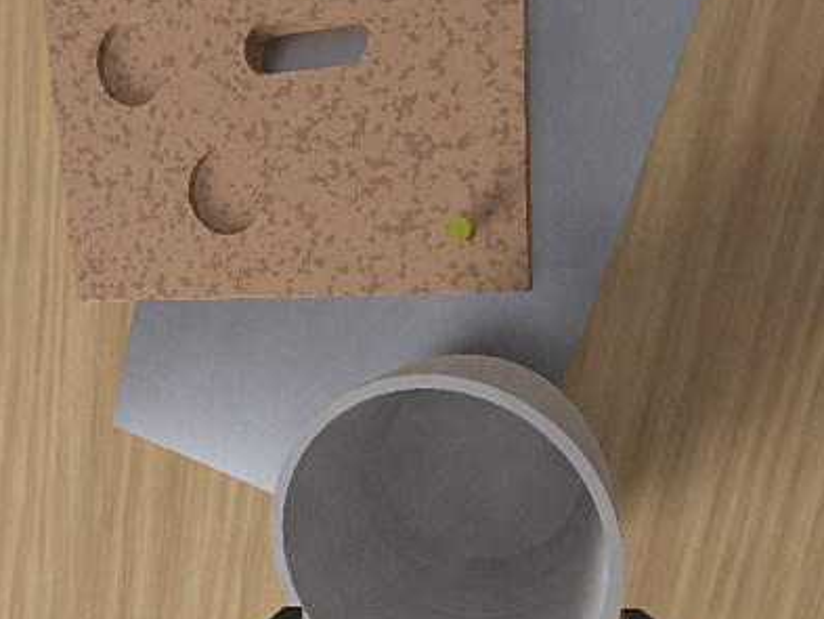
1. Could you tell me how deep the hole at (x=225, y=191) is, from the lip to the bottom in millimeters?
about 4 mm
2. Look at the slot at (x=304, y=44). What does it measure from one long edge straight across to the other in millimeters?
about 19 mm
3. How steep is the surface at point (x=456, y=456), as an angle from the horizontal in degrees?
about 0°
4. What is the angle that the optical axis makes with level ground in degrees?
about 73°
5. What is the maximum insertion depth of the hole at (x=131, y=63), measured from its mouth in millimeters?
about 4 mm
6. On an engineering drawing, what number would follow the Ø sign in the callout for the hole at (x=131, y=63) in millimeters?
about 35 mm
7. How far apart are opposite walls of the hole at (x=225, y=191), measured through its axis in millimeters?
about 36 mm
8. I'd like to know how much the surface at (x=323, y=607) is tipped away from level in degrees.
about 90°
